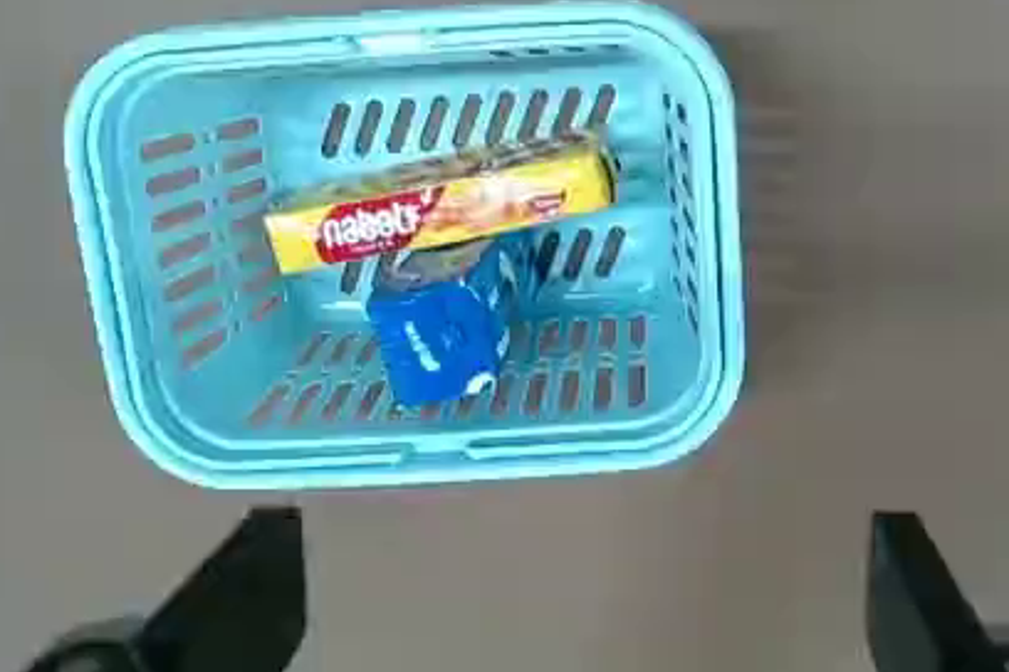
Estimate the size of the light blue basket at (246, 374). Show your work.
True size ≈ 32.3 cm
Edge pixels: (85, 266), (739, 227)
Size in the image = √((739 - 85)² + (266 - 227)²) = 655 px
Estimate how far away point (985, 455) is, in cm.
68.1
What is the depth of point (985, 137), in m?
0.633
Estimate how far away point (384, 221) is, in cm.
55.1
